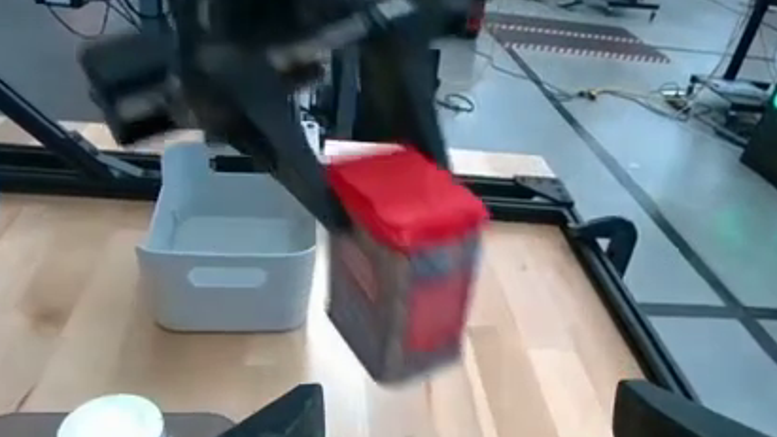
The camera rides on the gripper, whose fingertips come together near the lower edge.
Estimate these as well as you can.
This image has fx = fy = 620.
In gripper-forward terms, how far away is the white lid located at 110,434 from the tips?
Approx. 141 mm

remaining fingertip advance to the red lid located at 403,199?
Approx. 138 mm

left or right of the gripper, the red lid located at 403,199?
Left

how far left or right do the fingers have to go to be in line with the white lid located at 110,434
Left: 142 mm

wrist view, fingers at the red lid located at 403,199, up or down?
Up

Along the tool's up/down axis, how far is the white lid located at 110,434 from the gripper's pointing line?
Down: 91 mm

